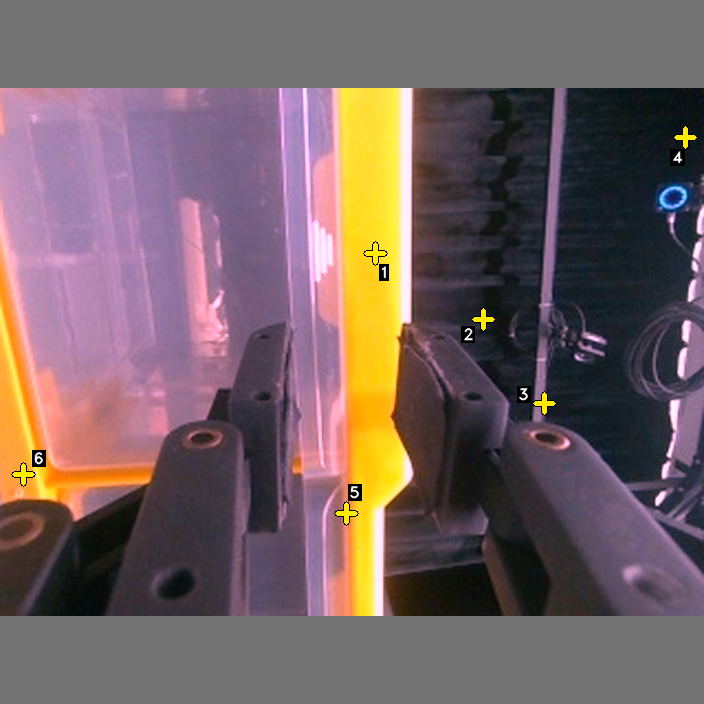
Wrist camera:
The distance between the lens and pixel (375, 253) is 12cm.
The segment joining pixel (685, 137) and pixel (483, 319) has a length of 112cm.
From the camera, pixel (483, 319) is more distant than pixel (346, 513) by 190cm.
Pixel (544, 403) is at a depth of 211cm.
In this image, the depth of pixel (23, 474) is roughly 12cm.
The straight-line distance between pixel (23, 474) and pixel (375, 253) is 11cm.
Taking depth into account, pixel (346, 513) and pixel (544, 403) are 215cm apart.
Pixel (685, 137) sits 209cm from the camera.
